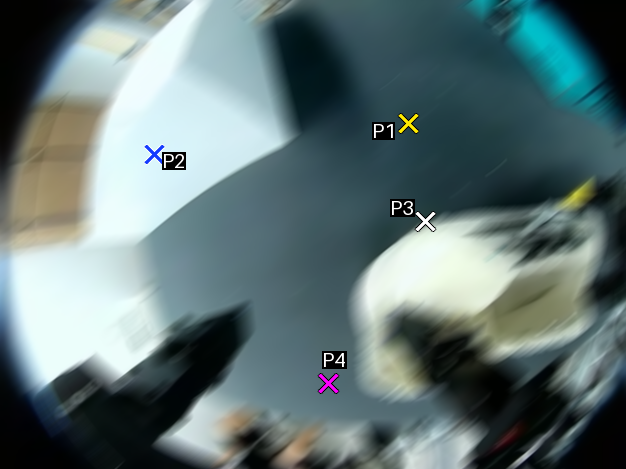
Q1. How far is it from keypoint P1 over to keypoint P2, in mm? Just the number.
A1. 220

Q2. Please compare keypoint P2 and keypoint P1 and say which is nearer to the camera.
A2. keypoint P2

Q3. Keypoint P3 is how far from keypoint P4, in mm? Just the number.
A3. 204

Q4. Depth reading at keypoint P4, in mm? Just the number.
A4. 200

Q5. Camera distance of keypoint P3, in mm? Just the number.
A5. 159

